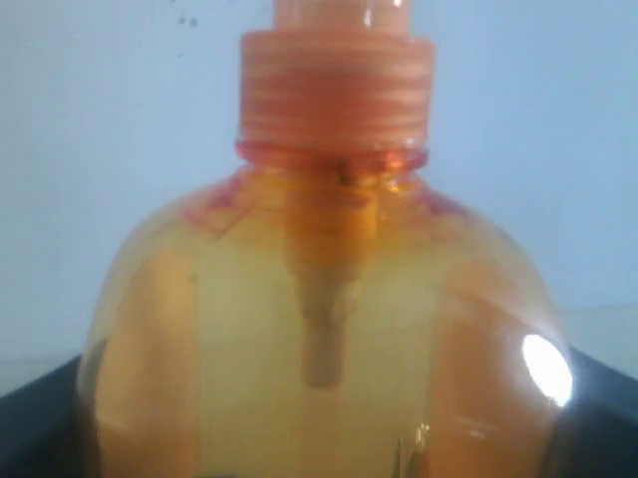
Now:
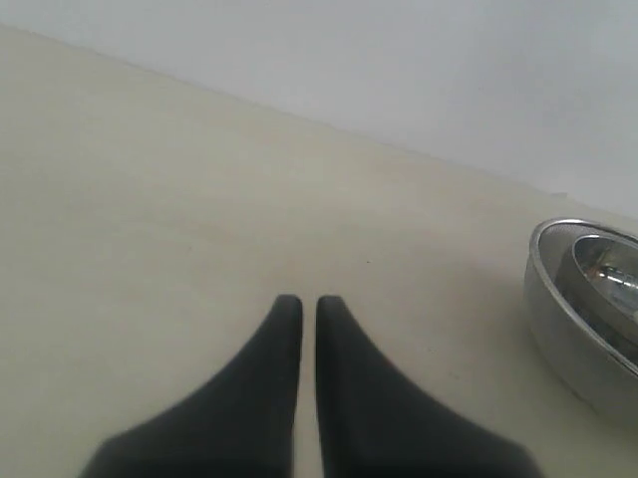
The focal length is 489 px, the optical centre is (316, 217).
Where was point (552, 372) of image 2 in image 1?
out of view
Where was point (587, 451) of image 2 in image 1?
out of view
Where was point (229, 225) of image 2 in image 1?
out of view
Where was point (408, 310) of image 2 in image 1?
out of view
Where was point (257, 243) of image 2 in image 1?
out of view
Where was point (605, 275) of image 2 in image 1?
out of view
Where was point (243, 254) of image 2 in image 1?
out of view
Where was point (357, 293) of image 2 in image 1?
out of view
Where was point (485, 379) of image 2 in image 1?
out of view
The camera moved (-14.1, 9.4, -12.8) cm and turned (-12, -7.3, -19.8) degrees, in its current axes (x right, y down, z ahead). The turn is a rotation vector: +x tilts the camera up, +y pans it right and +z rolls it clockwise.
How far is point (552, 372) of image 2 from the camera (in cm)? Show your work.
In image 1: out of view, so can't triangulate
Depth ~ 38.1 cm
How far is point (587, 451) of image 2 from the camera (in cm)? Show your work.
In image 1: out of view, so can't triangulate
Depth ~ 32.8 cm
